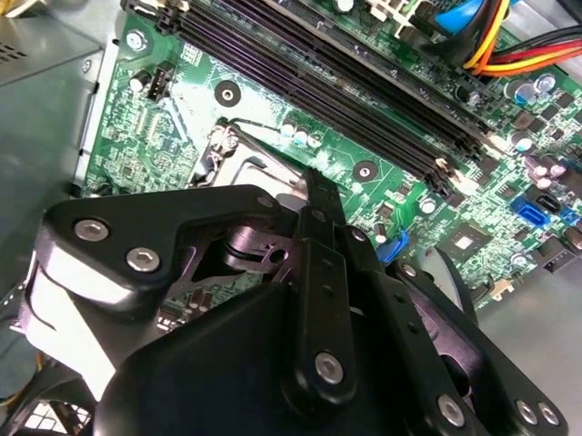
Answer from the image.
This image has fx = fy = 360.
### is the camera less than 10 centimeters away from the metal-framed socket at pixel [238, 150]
no

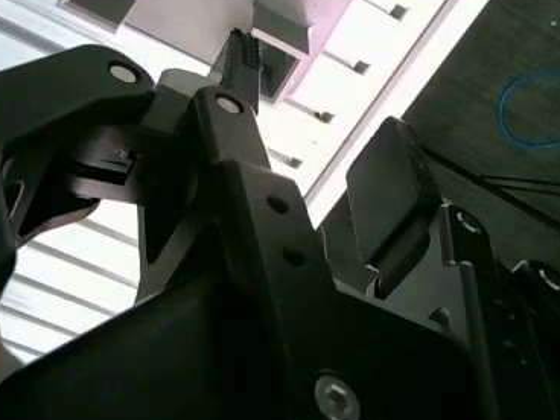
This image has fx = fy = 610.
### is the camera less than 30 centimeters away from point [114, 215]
no

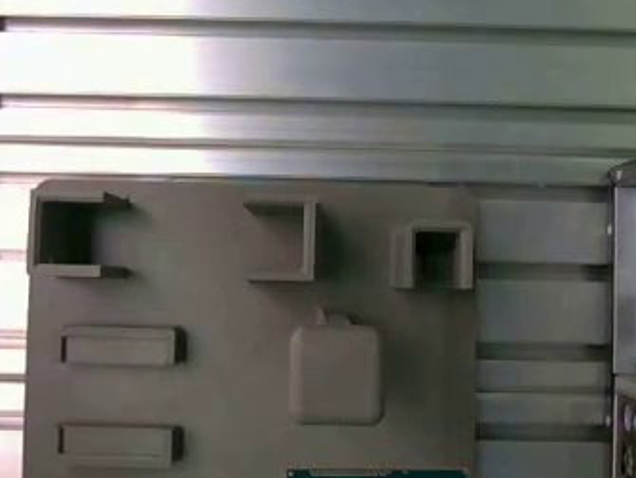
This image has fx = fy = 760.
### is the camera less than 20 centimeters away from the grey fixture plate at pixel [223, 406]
no

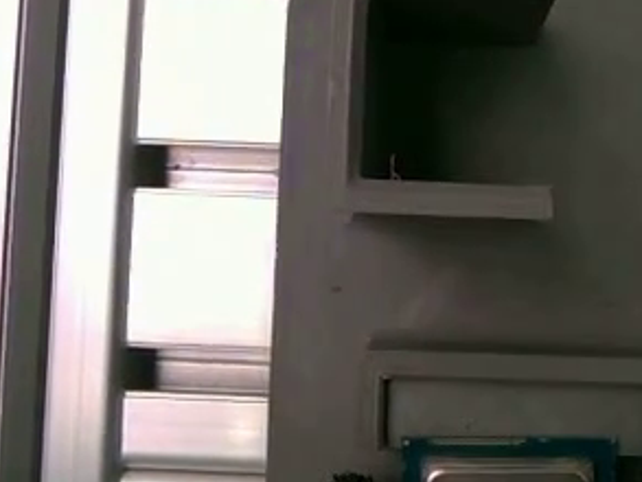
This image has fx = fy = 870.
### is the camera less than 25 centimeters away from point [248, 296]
yes

